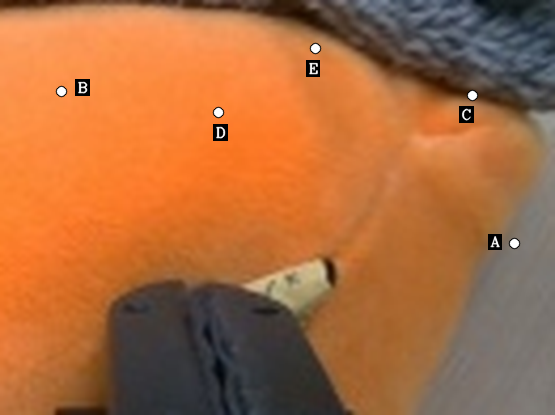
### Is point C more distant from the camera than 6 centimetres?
yes

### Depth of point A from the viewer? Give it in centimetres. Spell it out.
twenty-two centimetres

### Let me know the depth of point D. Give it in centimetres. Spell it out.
eleven centimetres

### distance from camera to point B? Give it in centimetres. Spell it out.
twelve centimetres

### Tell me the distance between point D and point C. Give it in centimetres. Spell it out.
four centimetres

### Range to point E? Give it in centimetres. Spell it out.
thirteen centimetres

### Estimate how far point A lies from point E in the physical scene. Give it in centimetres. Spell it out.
eleven centimetres

